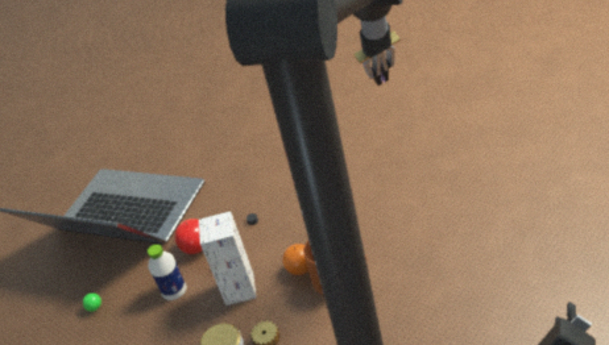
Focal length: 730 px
Estimate the distance that separates the gear located at 265,336 and the surface at 523,25.
[A] 1.3 meters
[B] 0.3 meters
[C] 0.6 meters
[D] 0.1 meters
A

For the log: distance between the surface at 111,192 and the box located at 227,258?
[A] 0.2 meters
[B] 0.3 meters
[C] 0.6 meters
C

In this picture, how far from the camera is the gear located at 265,336?
[A] 6.4 meters
[B] 1.5 meters
[C] 3.0 meters
[D] 13.3 meters
B

What's the depth to the surface at 523,25?
[A] 0.8 meters
[B] 0.5 meters
[C] 1.3 meters
[D] 2.2 meters
D

Need to know the nearer one: the surface at 99,191 or the box located at 227,258.
[A] the box located at 227,258
[B] the surface at 99,191
A

What is the distance between the surface at 317,339 and the surface at 244,279, measured point to point? A rough figure will do.
0.2 meters

